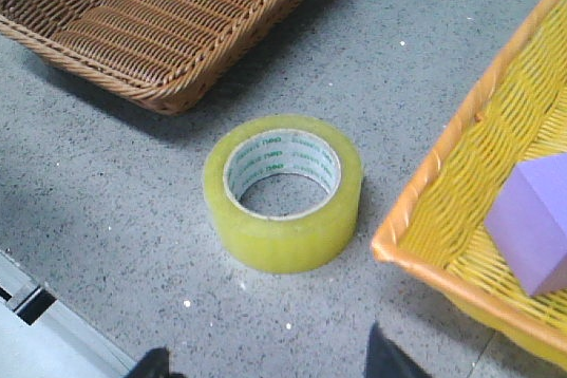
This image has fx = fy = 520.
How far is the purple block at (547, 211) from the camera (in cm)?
31.8
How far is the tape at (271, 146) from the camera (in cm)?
38.8
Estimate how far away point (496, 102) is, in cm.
37.3
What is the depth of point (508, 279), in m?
0.33
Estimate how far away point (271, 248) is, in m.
0.34
